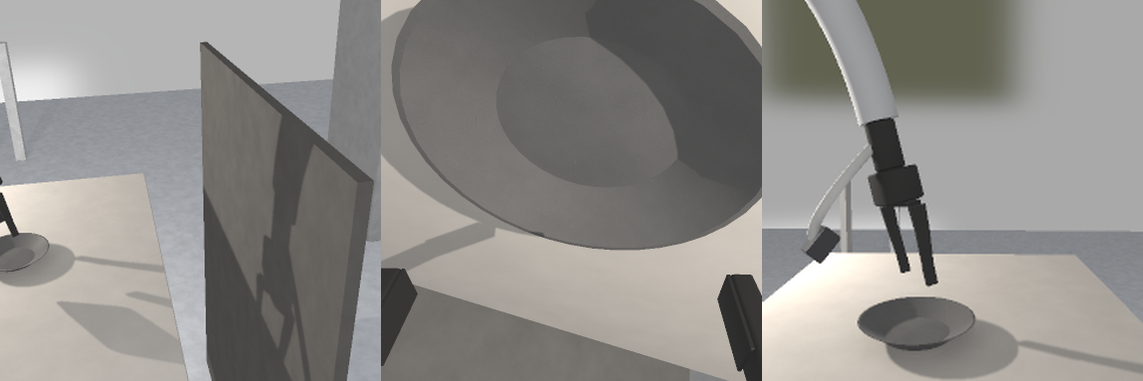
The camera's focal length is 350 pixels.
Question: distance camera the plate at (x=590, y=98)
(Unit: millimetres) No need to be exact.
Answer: 148 mm

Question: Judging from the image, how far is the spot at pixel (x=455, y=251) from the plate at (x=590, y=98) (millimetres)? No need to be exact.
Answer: 217 mm

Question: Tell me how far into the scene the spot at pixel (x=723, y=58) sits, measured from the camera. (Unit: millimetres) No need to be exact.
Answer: 106 mm

